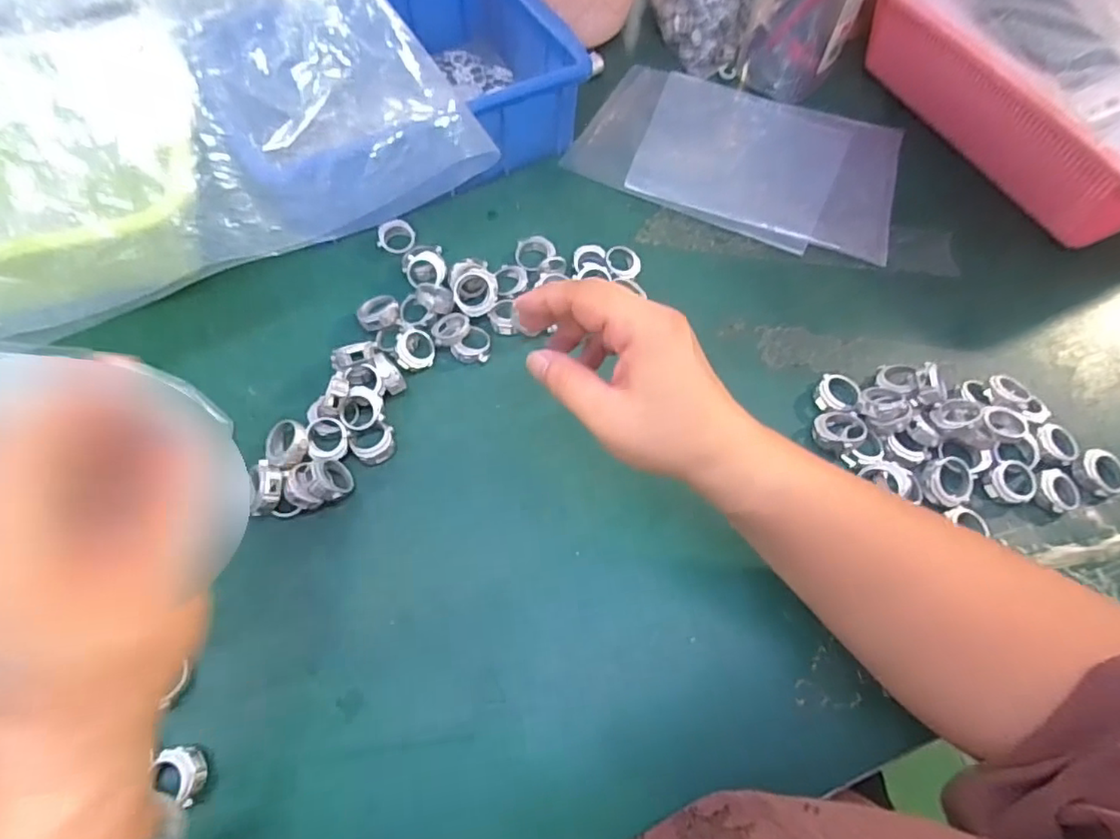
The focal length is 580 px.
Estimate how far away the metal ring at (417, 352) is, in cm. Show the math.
Endpoints: (413, 327), (413, 372)
Physical size ≈ 2.9 cm
Apparent size = 372 - 327 = 45 px
Distance = focal length * physical size / apparent size = 580 * 2.9 / 45 = 37.4 cm
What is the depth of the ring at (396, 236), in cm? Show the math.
Endpoints: (376, 236), (416, 236)
Physical size ≈ 2.8 cm
Apparent size = 416 - 376 = 40 px
Distance = focal length * physical size / apparent size = 580 * 2.8 / 40 = 40.6 cm
